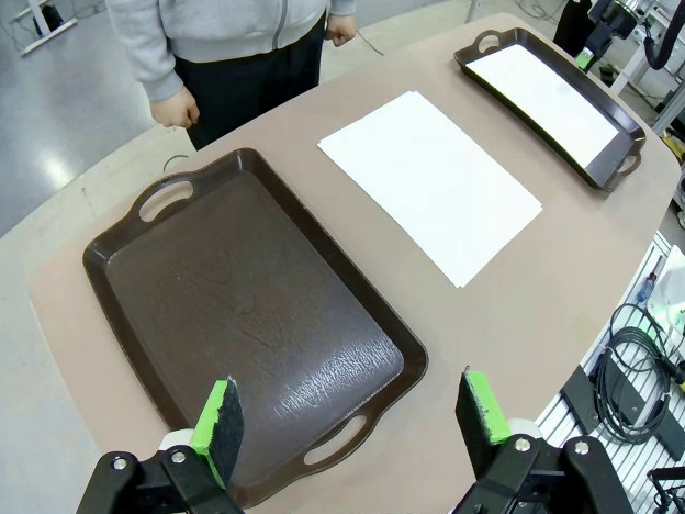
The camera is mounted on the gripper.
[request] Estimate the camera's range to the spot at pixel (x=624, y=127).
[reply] 67.0 cm
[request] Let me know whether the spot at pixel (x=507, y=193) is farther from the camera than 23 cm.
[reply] yep
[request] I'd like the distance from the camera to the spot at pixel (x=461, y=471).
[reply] 40.9 cm
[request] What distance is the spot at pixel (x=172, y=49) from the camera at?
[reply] 62.0 cm
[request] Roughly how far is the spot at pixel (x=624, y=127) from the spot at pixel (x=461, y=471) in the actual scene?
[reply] 75.4 cm
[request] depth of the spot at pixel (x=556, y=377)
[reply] 46.3 cm
